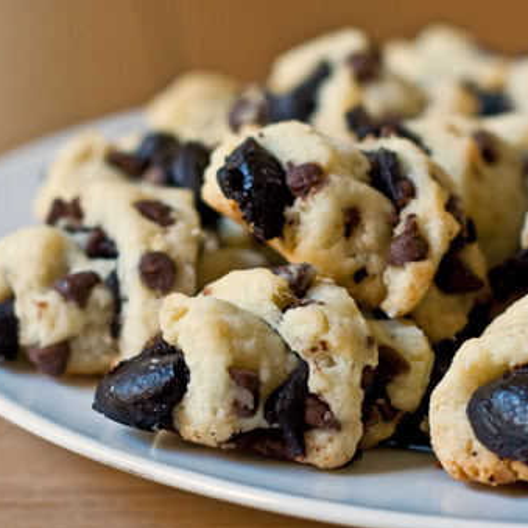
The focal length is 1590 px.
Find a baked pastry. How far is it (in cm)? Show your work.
Position in the image: (271, 368)
Edges: (100, 383), (430, 365)
Span in the image = sqrt((430 - 100)^2 + (383 - 365)^2) = 330 px
True span: about 5.2 cm
Distance = focal length * true span / span in the image = 1590 * 5.2 / 330 = 25.1 cm
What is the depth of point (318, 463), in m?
0.250
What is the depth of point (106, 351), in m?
0.283
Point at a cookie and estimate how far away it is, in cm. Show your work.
Position in the image: (349, 212)
Edges: (215, 153), (483, 271)
Span in the image = sqrt((483 - 215)^2 + (271 - 153)^2) = 293 px
True span: about 4.9 cm
Distance = focal length * true span / span in the image = 1590 * 4.9 / 293 = 26.6 cm
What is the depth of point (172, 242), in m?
0.281
